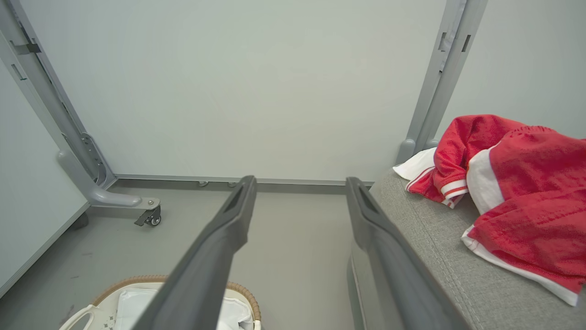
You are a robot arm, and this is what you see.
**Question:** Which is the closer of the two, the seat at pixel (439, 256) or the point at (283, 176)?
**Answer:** The seat at pixel (439, 256)

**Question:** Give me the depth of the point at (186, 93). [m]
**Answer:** Roughly 0.589 m

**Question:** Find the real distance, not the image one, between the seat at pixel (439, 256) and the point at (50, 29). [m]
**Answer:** Roughly 0.903 m

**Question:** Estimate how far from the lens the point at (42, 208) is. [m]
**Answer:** Roughly 0.526 m

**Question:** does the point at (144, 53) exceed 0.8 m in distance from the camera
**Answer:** No

